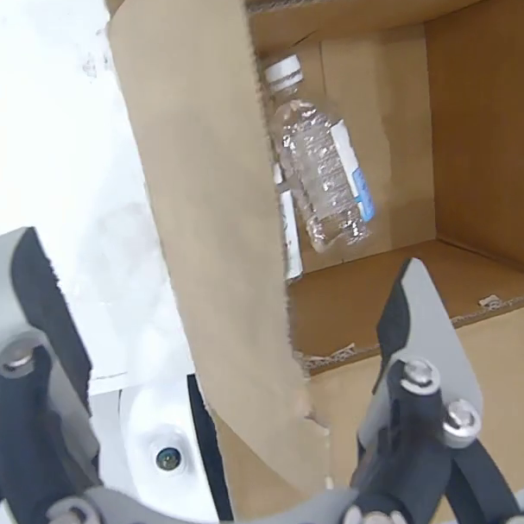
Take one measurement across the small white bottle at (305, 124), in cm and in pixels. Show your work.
Real size ≈ 16.9 cm
Endpoints: (282, 59), (347, 242)
Size in the image = √((347 - 282)² + (242 - 59)²) = 194 px
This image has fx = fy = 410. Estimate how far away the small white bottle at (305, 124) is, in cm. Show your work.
Depth = focal length × real size / size in the image = 410 × 16.9 / 194 = 35.7 cm
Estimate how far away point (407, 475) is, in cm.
7.1
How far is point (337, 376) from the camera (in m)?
0.284
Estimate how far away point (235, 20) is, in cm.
11.7
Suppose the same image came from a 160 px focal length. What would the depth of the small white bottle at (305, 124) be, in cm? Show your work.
Depth = focal length × real size / size in the image = 160 × 16.9 / 194 = 13.9 cm
